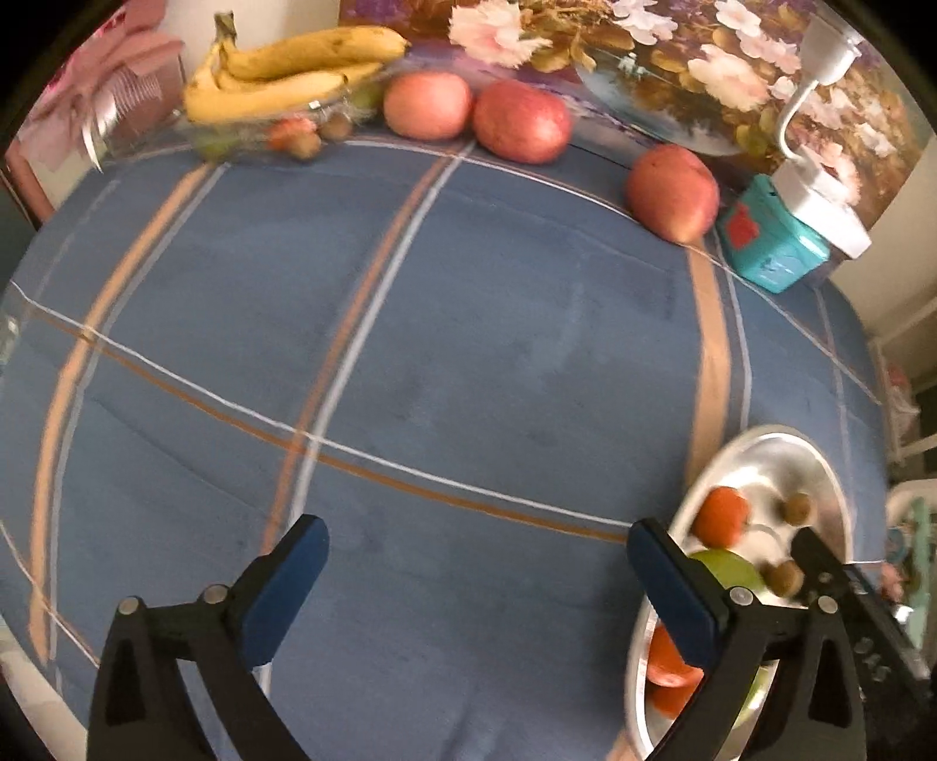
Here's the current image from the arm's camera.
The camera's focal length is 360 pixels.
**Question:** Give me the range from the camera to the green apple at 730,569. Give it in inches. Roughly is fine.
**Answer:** ~5 inches.

